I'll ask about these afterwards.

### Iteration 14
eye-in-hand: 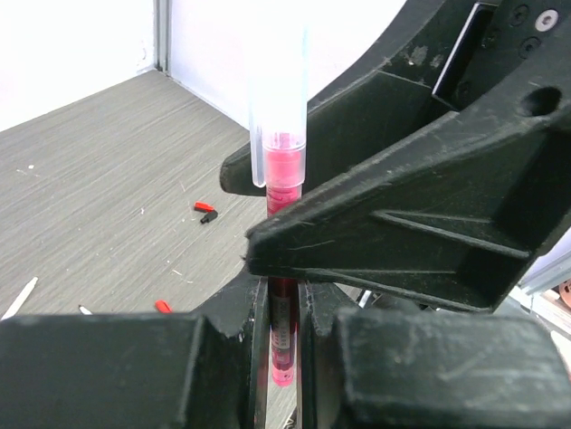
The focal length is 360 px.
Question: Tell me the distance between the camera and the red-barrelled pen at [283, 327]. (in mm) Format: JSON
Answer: {"value_mm": 125}

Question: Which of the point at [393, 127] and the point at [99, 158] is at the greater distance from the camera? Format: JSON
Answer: {"value": "point at [99, 158]"}


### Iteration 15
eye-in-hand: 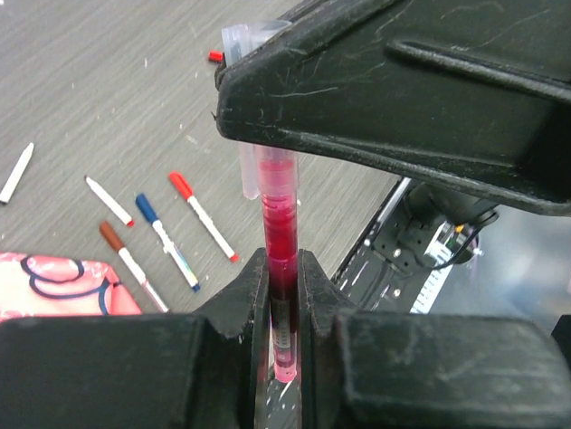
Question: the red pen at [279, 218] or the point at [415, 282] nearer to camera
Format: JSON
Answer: {"value": "red pen at [279, 218]"}

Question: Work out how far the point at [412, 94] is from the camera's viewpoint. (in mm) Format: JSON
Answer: {"value_mm": 69}

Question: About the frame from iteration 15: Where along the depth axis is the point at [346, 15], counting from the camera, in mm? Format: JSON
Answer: {"value_mm": 60}

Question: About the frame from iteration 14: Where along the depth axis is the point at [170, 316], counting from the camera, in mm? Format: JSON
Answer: {"value_mm": 38}


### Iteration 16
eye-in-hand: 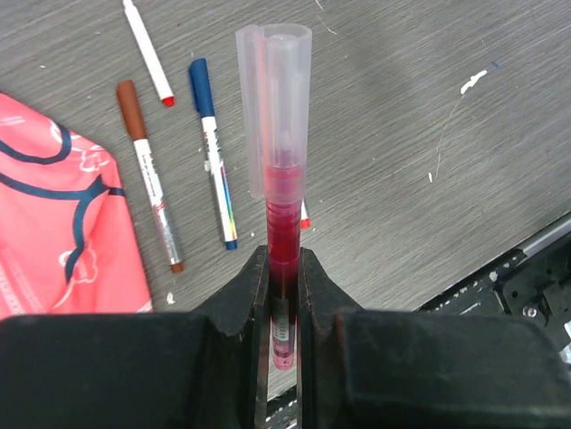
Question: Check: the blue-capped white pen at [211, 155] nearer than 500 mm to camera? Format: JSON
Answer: {"value": true}

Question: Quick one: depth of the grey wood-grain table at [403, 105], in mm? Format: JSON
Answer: {"value_mm": 294}

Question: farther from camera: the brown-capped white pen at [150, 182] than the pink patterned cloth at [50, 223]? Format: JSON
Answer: {"value": true}


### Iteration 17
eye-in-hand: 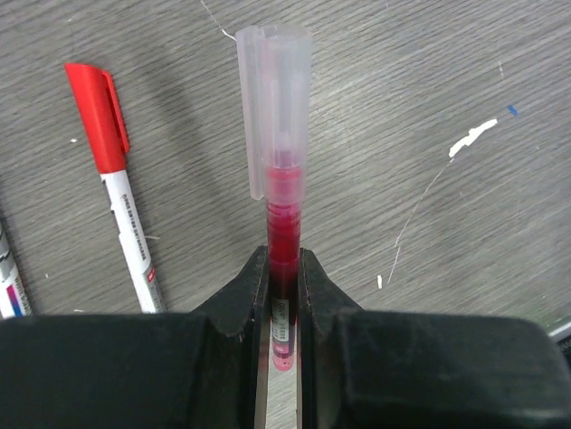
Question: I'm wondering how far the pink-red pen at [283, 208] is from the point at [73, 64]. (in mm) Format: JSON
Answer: {"value_mm": 99}

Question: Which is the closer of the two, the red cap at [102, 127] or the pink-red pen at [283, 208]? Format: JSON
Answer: {"value": "pink-red pen"}

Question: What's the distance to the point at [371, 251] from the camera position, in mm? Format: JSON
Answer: {"value_mm": 191}

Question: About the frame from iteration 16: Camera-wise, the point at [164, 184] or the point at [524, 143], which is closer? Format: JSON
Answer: {"value": "point at [164, 184]"}


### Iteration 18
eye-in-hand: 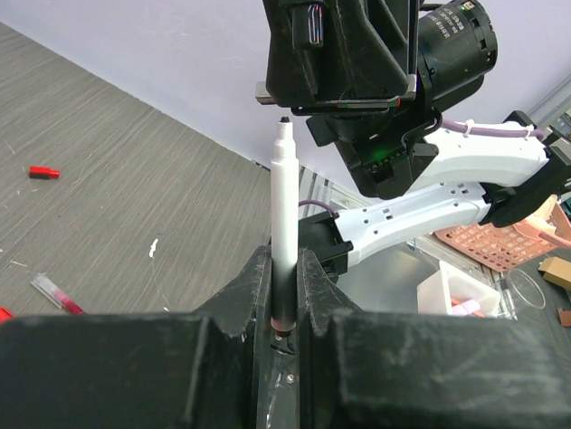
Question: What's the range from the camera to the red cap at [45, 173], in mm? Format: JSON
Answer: {"value_mm": 468}

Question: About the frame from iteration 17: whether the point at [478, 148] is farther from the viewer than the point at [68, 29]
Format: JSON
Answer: {"value": true}

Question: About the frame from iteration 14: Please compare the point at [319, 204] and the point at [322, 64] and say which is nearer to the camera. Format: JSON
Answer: {"value": "point at [319, 204]"}

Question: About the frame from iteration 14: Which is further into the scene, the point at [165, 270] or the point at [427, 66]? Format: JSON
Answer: {"value": "point at [165, 270]"}

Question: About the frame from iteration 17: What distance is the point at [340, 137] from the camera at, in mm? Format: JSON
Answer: {"value_mm": 169}

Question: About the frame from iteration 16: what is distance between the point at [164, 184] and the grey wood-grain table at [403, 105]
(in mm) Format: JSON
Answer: {"value_mm": 203}

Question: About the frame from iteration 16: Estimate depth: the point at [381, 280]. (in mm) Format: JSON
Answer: {"value_mm": 301}

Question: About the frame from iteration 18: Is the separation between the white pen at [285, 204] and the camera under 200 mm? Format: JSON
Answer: {"value": true}

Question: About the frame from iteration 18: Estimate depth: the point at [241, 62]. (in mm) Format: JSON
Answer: {"value_mm": 645}

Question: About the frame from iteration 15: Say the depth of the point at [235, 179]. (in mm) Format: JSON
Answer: {"value_mm": 486}

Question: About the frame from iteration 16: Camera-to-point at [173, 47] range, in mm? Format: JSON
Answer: {"value_mm": 259}

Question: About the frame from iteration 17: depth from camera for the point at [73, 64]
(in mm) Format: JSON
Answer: {"value_mm": 129}

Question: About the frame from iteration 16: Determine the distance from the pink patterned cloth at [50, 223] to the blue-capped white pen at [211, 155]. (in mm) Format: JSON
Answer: {"value_mm": 112}

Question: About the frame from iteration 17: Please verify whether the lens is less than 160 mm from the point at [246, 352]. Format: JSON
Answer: {"value": true}

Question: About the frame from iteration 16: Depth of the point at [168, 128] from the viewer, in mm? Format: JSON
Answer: {"value_mm": 263}

